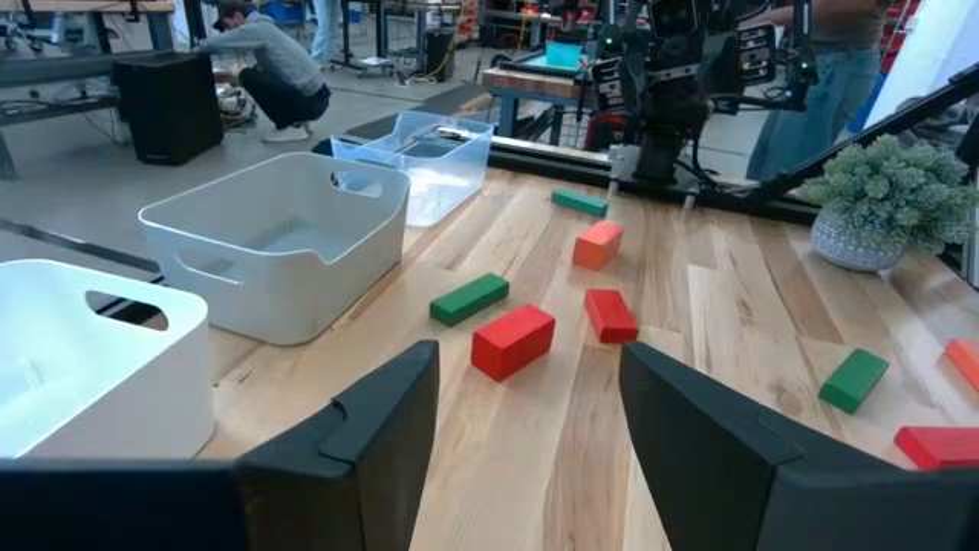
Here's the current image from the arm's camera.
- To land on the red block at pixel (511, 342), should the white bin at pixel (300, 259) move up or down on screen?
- down
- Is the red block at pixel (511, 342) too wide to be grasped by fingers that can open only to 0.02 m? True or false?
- true
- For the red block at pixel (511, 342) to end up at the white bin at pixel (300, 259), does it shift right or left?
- left
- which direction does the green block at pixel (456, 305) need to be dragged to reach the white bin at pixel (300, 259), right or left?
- left
